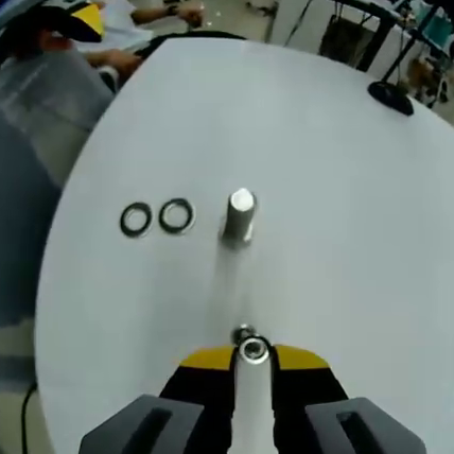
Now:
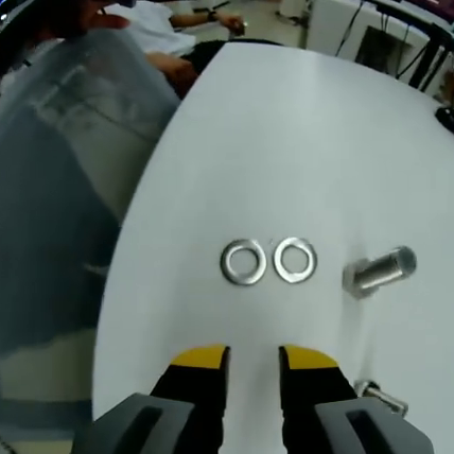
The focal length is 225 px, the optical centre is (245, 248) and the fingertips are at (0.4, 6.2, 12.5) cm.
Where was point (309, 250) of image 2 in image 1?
[189, 207]
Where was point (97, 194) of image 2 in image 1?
[50, 181]
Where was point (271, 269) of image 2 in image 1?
[157, 223]
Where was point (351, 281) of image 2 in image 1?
[223, 230]
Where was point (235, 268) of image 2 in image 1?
[132, 224]
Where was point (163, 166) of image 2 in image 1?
[93, 151]
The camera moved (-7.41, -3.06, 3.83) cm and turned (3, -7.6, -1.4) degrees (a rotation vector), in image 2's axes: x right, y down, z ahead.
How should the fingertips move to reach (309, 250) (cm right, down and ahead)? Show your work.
Same point in image 1: (189, 207)
Lens distortion: small
Corrected for the turn = (189, 207) rotated by (-3, 7.6, 1.4) degrees = (221, 219)
Parallax in x = 221 - 309 = -88 px
Pixels from centre = 221 - 245 = -24 px
Depth = (focal length * move right - pixels from centre * move ahead) / parallax = (225 * (-7.41) - (-24) * 3.83) / (-88) = (-1667.25 - (-91.92)) / (-88) = -1575.33 / (-88) = 17.9 cm
Right of the camera = (x - centre x) * depth / focal length = (309 - 245) * 17.9 / 225 = 5.1 cm
Down from the camera = (y - centre y) * depth / focal length = (250 - 248) * 17.9 / 225 = 0.2 cm
From the fingertips = (right, down, depth) - fingertips = (5.1, 0.2, 17.9) - (0.4, 6.2, 12.5) = (4.7, -6.0, 5.4) cm
Would the fingertips close on that exact spot? no
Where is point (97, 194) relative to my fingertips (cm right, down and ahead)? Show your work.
Same point in image 1: (50, 181)
Lens distortion: too large to triangulate
Estimated depth ≈ 20.2 cm
Right of the camera ≈ -16.2 cm
Down from the camera ≈ -5.9 cm
From the fingertips = (right, down, depth) - fingertips = (-16.2, -5.9, 20.2) - (0.4, 6.2, 12.5) = (-16.6, -12.1, 7.7) cm
Would the fingertips close on that exact spot? no
